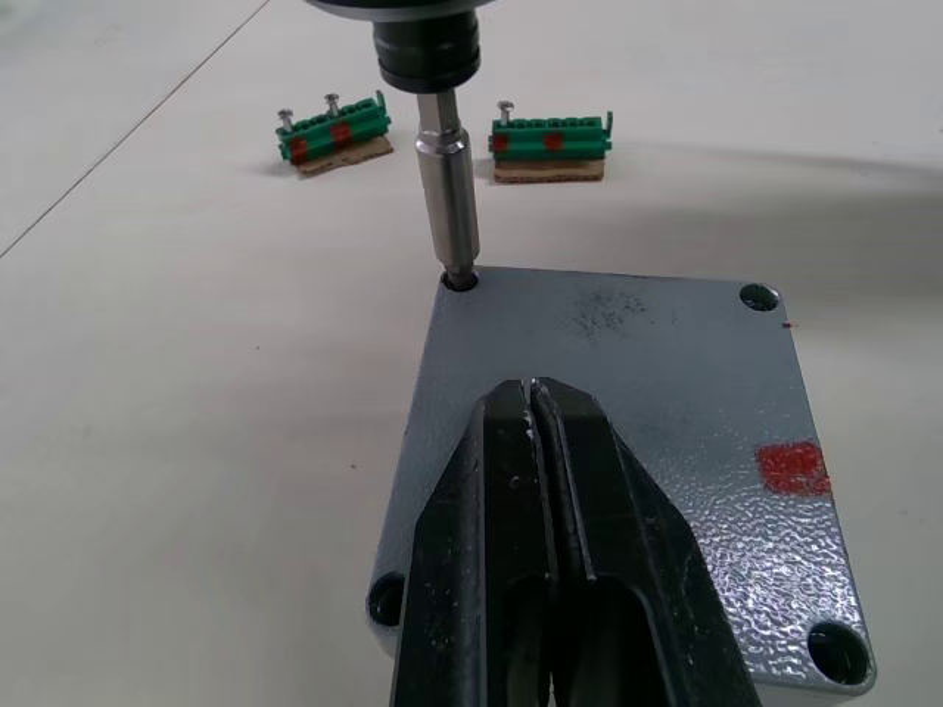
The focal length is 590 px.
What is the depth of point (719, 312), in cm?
11.7
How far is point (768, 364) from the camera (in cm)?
10.9
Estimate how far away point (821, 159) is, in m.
0.224
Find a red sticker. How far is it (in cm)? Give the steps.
Pixel: (790, 467)
Endpoints: (761, 473), (824, 467)
Size in the image = √((824 - 761)² + (473 - 467)²) = 63 px
Physical size ≈ 1.1 cm
Depth = focal length × physical size / size in the image = 590 × 1.1 / 63 = 10.3 cm
